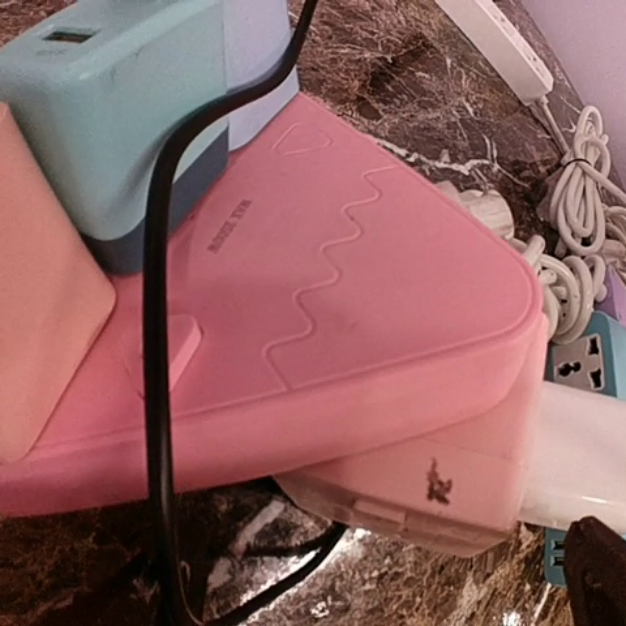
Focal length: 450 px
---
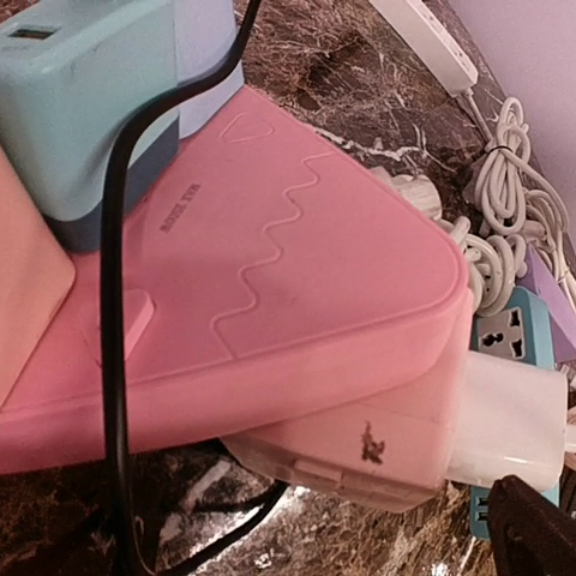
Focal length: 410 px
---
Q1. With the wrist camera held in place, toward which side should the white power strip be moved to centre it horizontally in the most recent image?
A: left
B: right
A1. A: left

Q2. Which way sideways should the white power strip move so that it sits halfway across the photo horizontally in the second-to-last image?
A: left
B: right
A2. A: left

